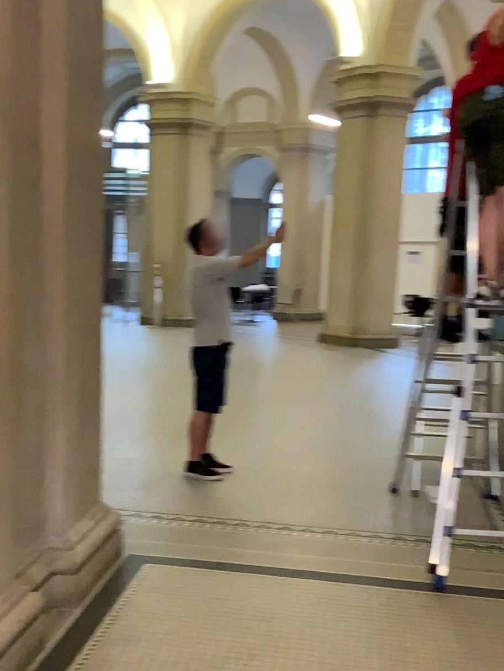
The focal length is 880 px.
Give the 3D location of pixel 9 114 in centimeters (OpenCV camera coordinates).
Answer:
(-88, -80, 321)

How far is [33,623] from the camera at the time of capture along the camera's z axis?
3.20 metres

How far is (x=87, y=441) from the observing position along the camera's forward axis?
4.16m

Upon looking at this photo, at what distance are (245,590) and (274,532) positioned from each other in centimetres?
81

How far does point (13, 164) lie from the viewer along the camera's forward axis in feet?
10.7

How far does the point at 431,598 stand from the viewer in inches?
155

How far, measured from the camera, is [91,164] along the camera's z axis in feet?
12.7

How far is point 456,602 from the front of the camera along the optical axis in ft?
12.8

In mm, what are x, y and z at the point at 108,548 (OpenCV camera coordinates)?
(-670, 997, 4029)

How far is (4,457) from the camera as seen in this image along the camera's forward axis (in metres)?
3.12

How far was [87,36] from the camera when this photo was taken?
376 centimetres

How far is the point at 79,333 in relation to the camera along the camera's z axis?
3.92m

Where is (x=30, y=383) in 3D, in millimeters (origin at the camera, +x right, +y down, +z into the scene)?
(-884, 190, 3458)
